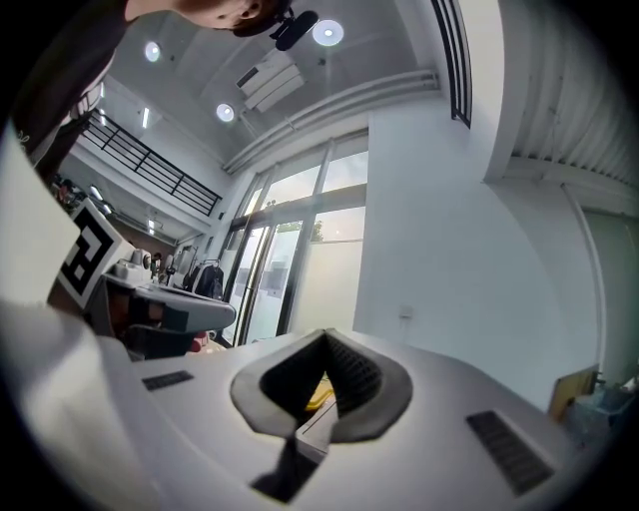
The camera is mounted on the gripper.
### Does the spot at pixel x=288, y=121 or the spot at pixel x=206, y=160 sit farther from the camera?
the spot at pixel x=206, y=160

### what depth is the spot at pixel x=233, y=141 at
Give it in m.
3.14 m

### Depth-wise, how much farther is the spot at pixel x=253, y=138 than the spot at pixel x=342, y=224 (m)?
1.18 m

